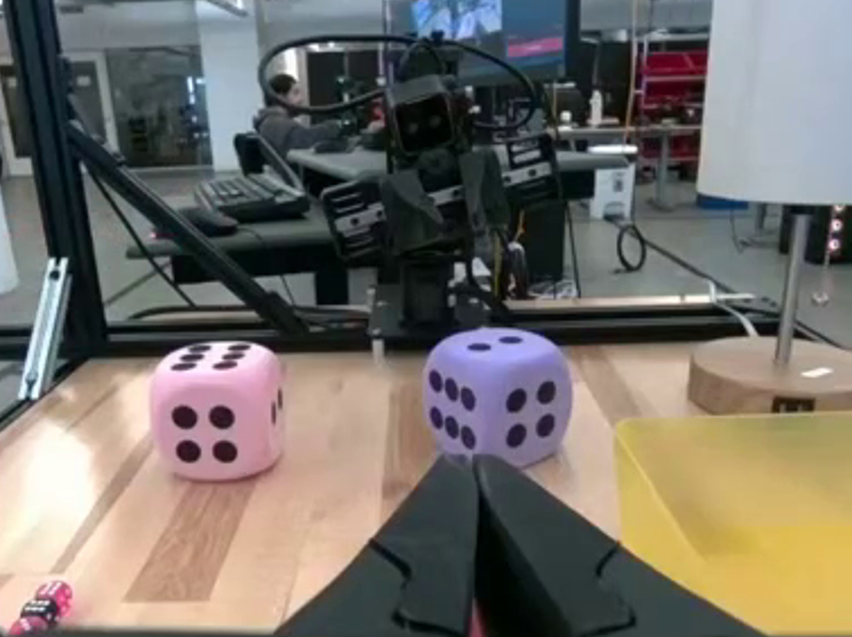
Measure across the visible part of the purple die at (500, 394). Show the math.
Physical size ~ 10.5 cm
Edge pixels: (425, 380), (571, 408)
Size in the image = sqrt((571 - 425)**2 + (408 - 380)**2) = 149 px
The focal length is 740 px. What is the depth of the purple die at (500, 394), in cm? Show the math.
Distance = focal length * physical size / size in the image = 740 * 10.5 / 149 = 52.1 cm
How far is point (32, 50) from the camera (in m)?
0.682
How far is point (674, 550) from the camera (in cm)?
36.5
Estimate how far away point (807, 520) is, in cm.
42.9
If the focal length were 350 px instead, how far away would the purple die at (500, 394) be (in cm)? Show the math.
Distance = focal length * physical size / size in the image = 350 * 10.5 / 149 = 24.7 cm
